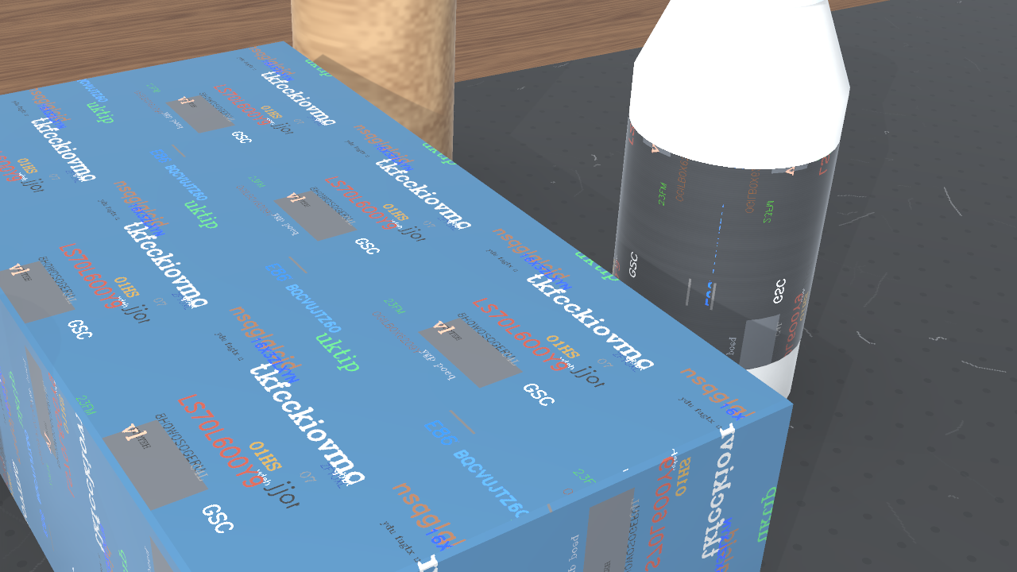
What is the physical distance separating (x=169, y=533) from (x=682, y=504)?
73mm

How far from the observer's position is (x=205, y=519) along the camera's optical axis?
0.166m

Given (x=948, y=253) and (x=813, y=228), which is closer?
(x=813, y=228)

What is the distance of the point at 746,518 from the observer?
0.201 m

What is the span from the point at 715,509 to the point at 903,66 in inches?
12.73

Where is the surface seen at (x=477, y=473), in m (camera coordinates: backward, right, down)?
(-0.176, -0.004, 0.025)

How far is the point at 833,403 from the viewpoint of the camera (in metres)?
0.295

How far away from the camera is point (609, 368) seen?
19.8 cm

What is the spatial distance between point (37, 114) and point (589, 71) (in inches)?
9.14

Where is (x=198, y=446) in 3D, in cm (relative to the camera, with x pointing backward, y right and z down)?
(-17.8, -4.3, 2.2)

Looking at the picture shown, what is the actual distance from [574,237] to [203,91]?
0.381 ft

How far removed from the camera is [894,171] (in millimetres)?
399

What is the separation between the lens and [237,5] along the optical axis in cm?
294.5

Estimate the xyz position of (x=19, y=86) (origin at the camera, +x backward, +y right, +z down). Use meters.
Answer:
(-2.508, -0.948, -0.386)

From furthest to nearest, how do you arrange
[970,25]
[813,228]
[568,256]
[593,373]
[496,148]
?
[970,25] → [496,148] → [813,228] → [568,256] → [593,373]

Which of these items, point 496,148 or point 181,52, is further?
point 181,52

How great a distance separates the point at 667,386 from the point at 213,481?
68 millimetres

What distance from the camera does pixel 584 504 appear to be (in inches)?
6.88

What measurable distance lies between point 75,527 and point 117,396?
3.4 centimetres

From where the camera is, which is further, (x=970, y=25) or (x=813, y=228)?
(x=970, y=25)

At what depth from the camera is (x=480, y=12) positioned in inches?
117.39

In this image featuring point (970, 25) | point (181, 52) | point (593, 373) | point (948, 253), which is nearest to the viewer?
point (593, 373)

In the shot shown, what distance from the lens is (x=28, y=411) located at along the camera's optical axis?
0.215 m
